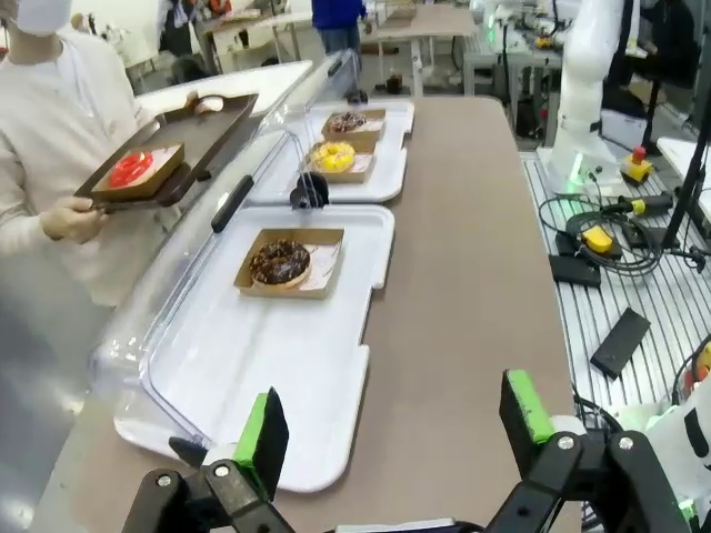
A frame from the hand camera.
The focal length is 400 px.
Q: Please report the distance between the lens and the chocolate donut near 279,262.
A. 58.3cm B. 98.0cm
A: A
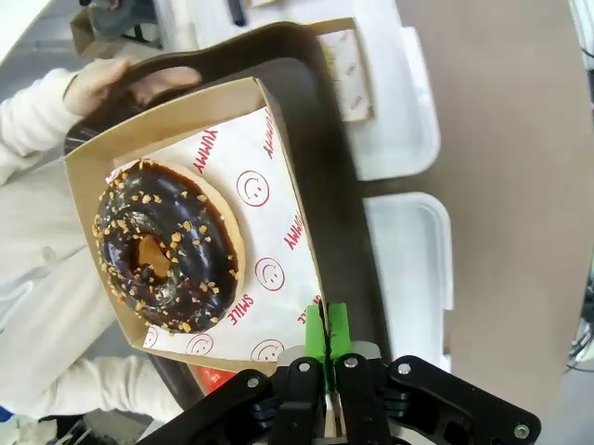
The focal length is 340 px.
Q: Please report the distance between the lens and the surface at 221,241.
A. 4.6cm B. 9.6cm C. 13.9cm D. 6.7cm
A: C
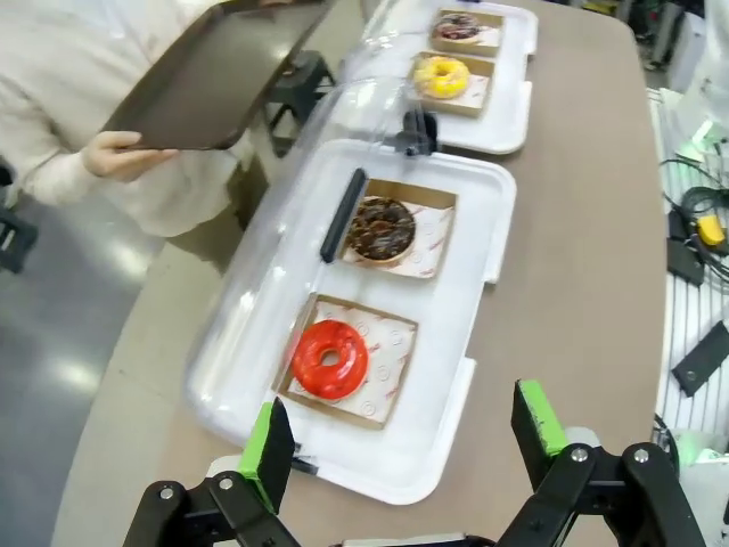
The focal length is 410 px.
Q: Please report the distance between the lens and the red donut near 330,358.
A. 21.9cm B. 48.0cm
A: B
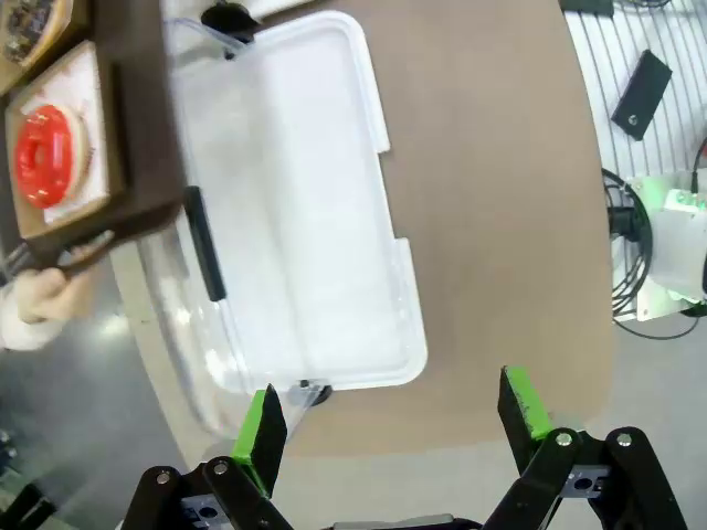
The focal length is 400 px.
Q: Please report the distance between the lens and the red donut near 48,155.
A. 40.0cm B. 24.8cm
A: B
